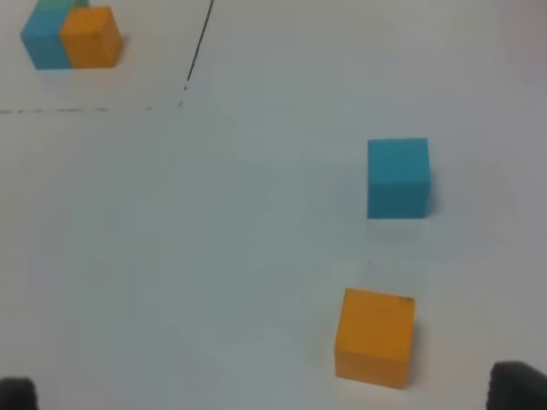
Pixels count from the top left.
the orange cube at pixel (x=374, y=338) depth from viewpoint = 346 mm
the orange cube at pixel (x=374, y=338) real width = 41 mm
